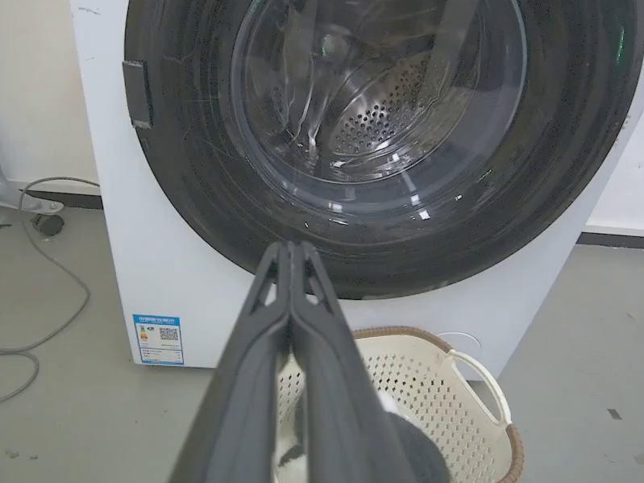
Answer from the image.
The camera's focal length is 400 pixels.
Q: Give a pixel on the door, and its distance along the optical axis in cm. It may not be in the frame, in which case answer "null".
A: <384, 104>, 47 centimetres
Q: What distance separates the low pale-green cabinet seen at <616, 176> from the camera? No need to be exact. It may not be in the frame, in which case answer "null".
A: null
